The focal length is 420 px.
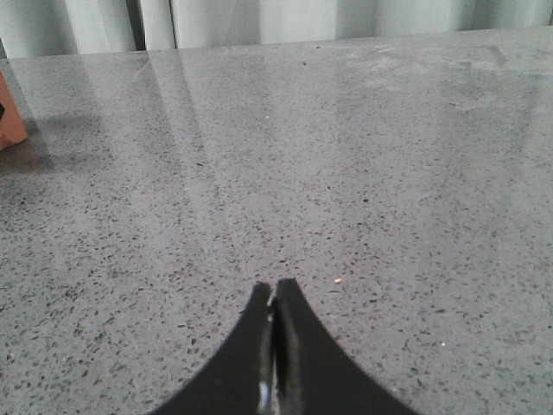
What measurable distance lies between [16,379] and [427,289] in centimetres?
17.8

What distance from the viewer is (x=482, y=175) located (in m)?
0.28

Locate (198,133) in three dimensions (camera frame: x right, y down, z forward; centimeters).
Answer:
(-6.5, -5.5, 36.5)

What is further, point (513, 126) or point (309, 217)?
point (513, 126)

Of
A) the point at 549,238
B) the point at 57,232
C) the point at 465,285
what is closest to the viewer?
the point at 465,285

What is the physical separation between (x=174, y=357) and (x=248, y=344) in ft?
0.35

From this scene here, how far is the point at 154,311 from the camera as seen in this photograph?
7.73 inches

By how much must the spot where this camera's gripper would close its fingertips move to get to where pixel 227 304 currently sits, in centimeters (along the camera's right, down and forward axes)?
(-2.4, 1.8, 8.1)

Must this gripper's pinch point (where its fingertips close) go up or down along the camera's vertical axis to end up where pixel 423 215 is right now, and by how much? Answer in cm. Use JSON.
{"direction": "up", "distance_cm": 2.1}

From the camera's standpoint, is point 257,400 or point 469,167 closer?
point 257,400

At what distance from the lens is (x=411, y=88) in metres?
0.42

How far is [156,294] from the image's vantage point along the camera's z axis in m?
0.21

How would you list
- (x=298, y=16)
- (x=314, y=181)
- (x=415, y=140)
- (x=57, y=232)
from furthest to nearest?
(x=298, y=16) → (x=415, y=140) → (x=314, y=181) → (x=57, y=232)

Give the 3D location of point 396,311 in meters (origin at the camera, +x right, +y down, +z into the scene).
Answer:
(0.054, 0.050, 0.187)

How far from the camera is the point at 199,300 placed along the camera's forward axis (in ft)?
0.66

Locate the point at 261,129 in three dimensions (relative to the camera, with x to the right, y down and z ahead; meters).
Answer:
(-0.011, -0.058, 0.365)

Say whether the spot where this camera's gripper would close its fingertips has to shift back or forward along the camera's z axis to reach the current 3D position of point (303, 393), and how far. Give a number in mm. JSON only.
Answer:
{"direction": "back", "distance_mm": 51}

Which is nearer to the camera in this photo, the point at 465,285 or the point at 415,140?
the point at 465,285

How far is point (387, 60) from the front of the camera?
20.06 inches

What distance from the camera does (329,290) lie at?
20.1cm

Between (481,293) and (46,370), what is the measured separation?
189 mm

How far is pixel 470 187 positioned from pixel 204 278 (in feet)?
0.57

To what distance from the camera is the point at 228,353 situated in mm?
78

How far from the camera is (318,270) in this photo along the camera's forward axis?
0.21 metres

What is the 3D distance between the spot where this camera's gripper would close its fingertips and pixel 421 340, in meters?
0.09

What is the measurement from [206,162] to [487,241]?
7.62 inches

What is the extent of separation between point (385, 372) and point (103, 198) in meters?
0.21
